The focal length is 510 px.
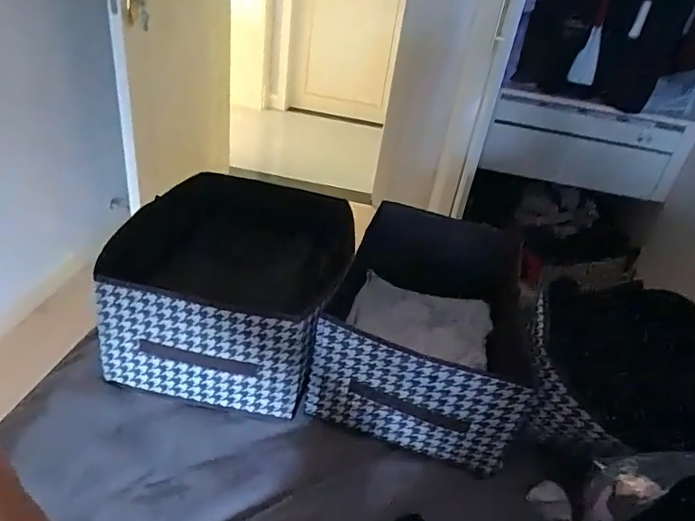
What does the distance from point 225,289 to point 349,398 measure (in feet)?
1.20

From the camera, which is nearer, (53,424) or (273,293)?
(53,424)

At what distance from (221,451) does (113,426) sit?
0.528ft

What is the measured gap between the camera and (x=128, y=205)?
2.15 m

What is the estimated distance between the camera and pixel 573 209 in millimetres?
2068

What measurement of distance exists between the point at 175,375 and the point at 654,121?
184.1 cm

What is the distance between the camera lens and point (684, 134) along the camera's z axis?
1816mm

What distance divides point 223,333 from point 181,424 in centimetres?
15.6

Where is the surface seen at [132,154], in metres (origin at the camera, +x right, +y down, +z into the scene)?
(-0.877, -0.434, 2.073)

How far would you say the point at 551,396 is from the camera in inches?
26.70

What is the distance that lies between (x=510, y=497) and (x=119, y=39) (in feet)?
6.17

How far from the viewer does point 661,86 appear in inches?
67.39

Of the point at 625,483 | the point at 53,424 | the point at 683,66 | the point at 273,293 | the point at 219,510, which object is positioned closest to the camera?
the point at 625,483

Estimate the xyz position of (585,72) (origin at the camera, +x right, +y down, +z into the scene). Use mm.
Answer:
(836, -662, 1789)

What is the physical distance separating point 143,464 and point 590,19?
1742 millimetres

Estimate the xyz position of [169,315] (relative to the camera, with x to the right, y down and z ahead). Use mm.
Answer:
(-238, 74, 682)

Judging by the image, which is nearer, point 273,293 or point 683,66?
point 273,293

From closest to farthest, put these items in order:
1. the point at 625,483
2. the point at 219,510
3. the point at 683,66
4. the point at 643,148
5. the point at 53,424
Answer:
1. the point at 625,483
2. the point at 219,510
3. the point at 53,424
4. the point at 683,66
5. the point at 643,148

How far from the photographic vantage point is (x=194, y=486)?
2.107 feet

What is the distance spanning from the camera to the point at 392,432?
2.386ft

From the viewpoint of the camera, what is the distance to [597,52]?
1731 mm

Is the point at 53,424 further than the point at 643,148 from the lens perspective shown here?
No

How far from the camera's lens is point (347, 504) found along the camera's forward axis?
648mm
